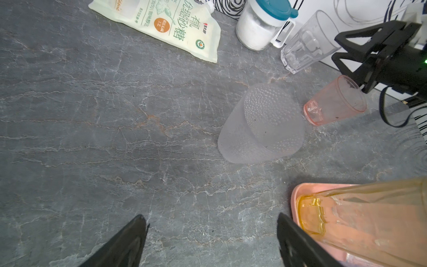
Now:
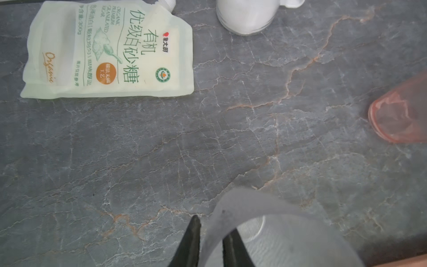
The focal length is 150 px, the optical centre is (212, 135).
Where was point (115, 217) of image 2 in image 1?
[148, 115]
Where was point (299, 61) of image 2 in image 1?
[275, 75]
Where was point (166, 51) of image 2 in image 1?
[204, 32]
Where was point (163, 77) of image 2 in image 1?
[199, 46]
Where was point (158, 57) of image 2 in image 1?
[199, 33]
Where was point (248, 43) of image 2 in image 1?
[250, 54]
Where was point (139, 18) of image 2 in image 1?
[188, 7]
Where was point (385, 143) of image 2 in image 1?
[310, 130]
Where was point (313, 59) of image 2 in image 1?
[282, 77]
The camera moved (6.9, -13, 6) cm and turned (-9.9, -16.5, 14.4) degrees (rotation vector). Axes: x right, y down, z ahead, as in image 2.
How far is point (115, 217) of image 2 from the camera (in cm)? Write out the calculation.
Same point in image 1: (148, 115)
Lens distortion: small, but non-square pixels can throw off triangulation
Estimated depth ≈ 16.1 cm
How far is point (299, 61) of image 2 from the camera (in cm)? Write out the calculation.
Same point in image 1: (275, 75)
Lens distortion: small
Corrected for the turn = (275, 75) rotated by (9.9, 16.5, -14.4) degrees = (318, 2)
Shift in y = 2 - 61 = -59 px
Pixels from centre = 2 - 135 = -133 px
Depth = (focal length · move down - pixels from centre · move ahead) / shift = (150 · (-13) - (-133) · 6) / (-59) = (-1950 - (-798)) / (-59) = -1152 / (-59) = 19.5 cm
